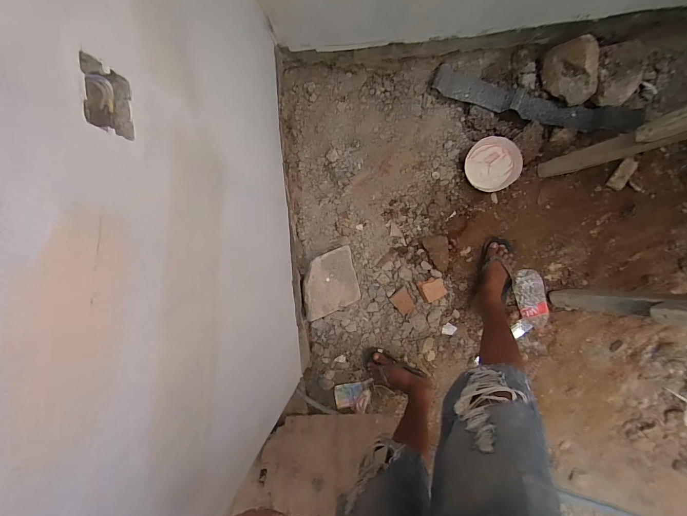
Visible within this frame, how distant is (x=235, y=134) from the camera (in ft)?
2.10

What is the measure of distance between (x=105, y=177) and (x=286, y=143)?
90.2cm

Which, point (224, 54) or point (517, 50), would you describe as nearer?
point (224, 54)

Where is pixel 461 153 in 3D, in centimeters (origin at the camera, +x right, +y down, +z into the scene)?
(41.2, -36.5, 116.0)

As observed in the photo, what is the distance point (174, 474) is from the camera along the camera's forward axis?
388mm

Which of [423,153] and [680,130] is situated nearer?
[680,130]

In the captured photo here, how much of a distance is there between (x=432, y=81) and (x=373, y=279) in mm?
727

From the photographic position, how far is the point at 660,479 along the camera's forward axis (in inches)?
44.85

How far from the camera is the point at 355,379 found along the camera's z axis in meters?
1.21

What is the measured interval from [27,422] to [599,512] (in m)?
1.63

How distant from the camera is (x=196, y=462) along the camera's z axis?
0.44 m

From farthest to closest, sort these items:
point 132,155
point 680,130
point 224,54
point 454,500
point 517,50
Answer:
1. point 517,50
2. point 680,130
3. point 224,54
4. point 454,500
5. point 132,155

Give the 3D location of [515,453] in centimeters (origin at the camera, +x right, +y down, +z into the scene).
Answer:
(28.6, 32.4, 55.1)

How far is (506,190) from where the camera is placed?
1.13m

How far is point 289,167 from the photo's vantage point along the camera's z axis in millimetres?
1181

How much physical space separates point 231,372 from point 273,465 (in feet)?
2.25

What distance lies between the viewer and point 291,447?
108.9 cm

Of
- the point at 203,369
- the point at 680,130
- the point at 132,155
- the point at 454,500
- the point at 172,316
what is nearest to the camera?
the point at 132,155

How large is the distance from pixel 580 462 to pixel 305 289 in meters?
1.12

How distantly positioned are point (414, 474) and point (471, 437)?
23.1cm

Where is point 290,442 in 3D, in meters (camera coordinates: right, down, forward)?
(-0.174, 0.611, 1.099)

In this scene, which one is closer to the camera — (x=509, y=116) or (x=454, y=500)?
(x=454, y=500)

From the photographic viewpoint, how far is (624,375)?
1085 millimetres
